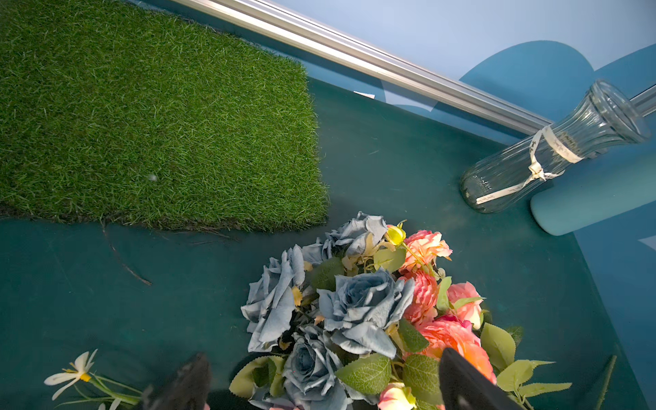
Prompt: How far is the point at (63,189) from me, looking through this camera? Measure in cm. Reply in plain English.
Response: 22.9 centimeters from the camera.

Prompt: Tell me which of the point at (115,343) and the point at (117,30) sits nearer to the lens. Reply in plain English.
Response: It's the point at (115,343).

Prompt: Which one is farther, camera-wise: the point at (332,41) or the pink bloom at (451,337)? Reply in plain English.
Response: The point at (332,41) is the farther one.

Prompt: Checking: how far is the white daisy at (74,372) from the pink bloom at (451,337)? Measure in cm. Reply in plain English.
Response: Just about 33.2 centimeters.

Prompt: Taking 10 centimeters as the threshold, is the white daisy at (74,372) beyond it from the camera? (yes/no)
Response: yes

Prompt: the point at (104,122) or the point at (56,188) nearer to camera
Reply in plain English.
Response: That's the point at (56,188).

